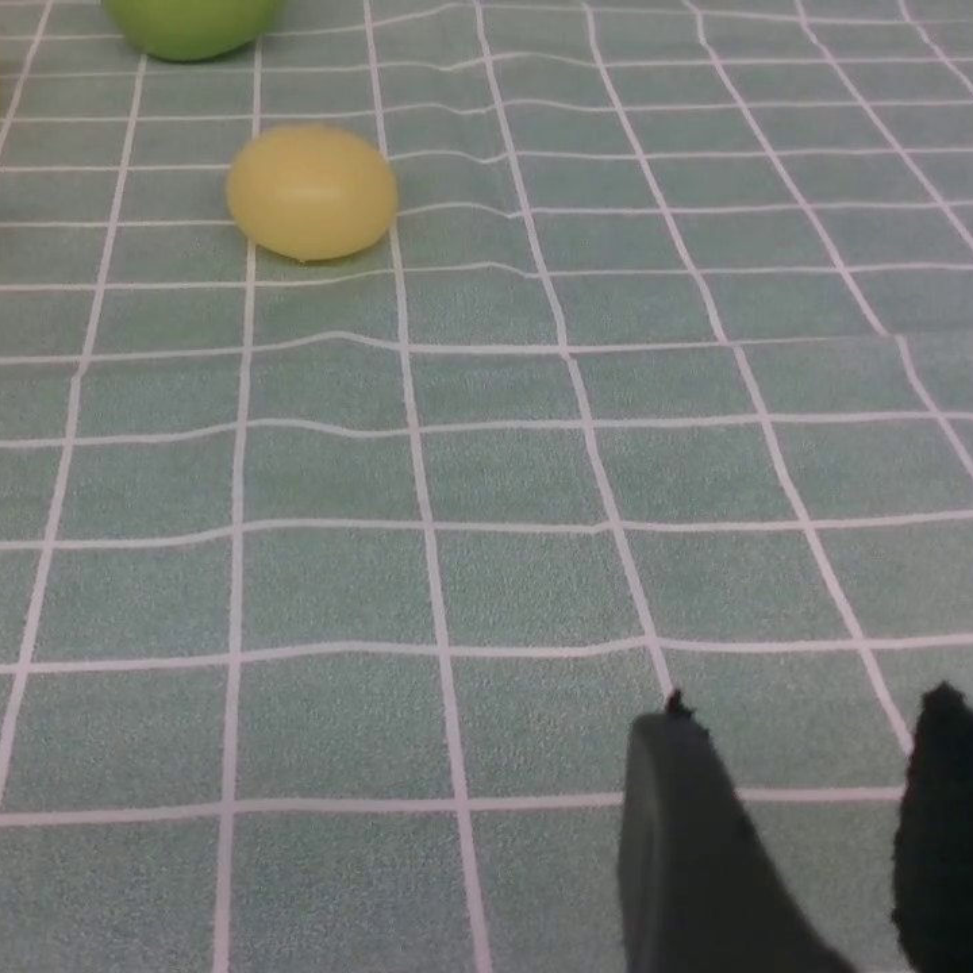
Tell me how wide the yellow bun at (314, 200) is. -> 5.7 cm.
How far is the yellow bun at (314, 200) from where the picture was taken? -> 40.1 cm.
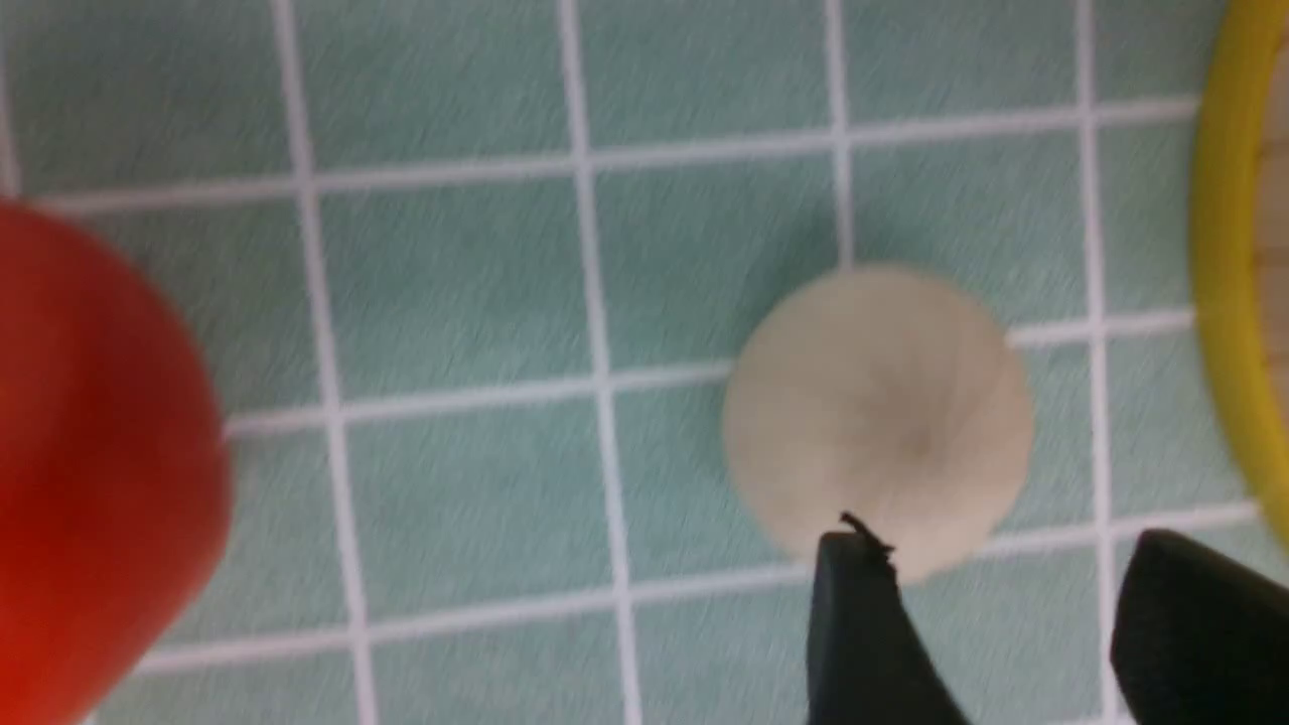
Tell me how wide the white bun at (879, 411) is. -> 4.8 cm.
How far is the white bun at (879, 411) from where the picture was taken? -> 13.7 cm.
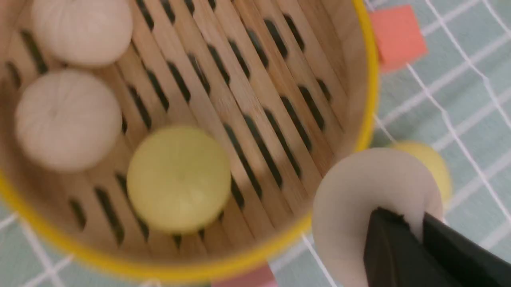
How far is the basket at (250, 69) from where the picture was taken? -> 23.4 cm.
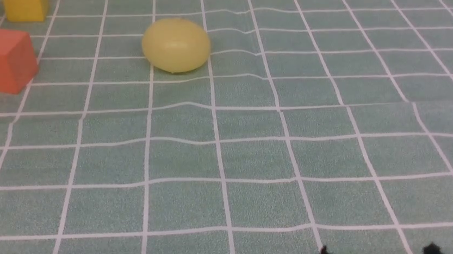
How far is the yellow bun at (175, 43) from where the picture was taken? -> 40.0 cm.
